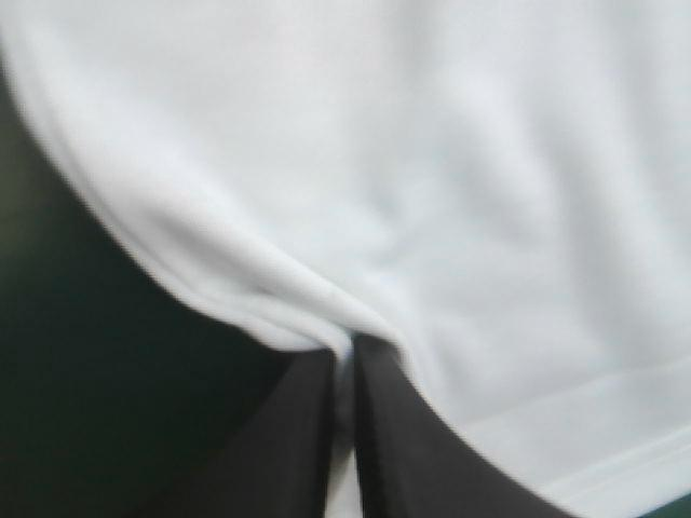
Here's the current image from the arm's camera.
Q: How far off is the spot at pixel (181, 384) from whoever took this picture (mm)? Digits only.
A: 107
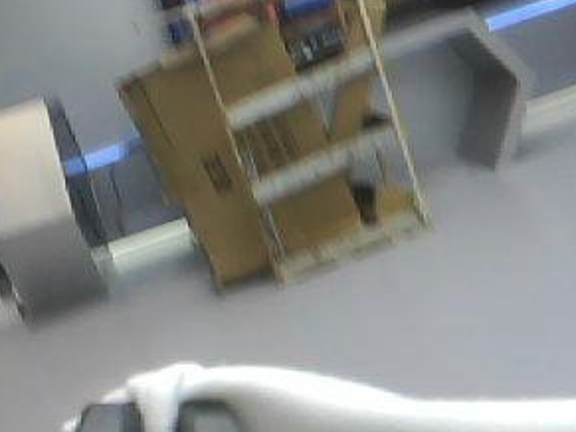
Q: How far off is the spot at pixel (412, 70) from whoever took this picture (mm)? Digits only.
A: 5131
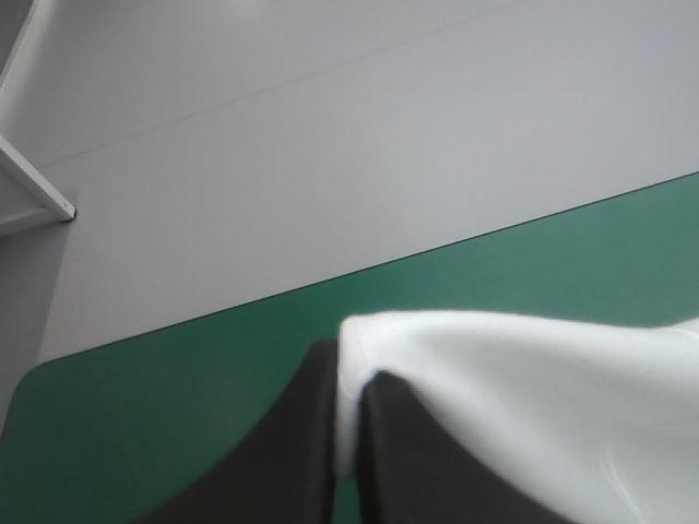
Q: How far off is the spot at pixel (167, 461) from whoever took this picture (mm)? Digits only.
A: 465
